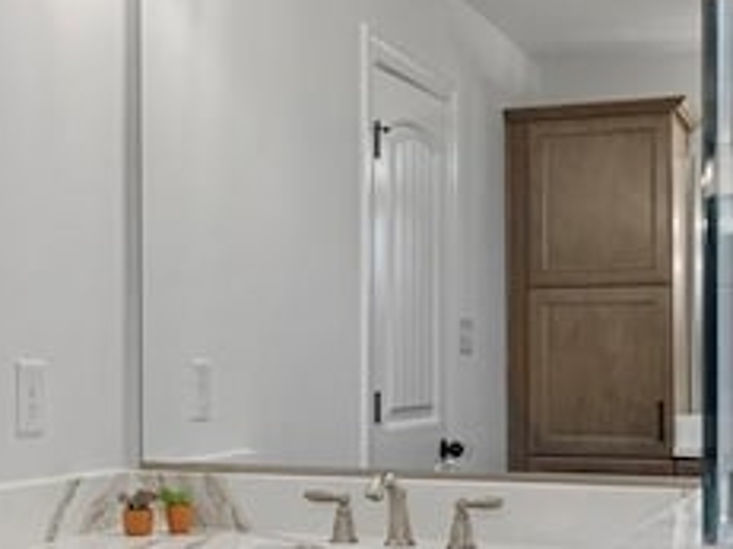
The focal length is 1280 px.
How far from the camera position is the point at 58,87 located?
2.25m

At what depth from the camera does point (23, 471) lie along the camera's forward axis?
2111 millimetres

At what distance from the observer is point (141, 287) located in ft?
8.00

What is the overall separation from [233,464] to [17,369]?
1.52ft

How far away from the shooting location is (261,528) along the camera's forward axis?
2.31m

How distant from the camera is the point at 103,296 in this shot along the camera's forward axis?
7.73 ft

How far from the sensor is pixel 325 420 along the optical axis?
2315mm

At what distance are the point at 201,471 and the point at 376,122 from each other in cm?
72

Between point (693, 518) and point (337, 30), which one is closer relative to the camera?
point (693, 518)

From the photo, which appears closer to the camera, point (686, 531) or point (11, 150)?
point (686, 531)

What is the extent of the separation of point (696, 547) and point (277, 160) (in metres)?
1.61

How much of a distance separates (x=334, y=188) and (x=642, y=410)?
69 cm

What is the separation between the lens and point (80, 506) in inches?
87.5

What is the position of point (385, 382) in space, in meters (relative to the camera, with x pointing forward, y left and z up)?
(2.29, -0.03, -0.20)

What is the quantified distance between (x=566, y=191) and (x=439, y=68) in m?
0.33

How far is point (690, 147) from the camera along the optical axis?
212cm

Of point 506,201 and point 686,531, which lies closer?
point 686,531

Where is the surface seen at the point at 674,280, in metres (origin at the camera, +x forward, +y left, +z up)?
(2.11, -0.50, -0.01)

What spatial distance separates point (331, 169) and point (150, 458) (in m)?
0.64

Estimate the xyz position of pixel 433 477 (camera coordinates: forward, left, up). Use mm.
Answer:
(2236, -116, -358)

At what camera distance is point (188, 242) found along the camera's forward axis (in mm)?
2424
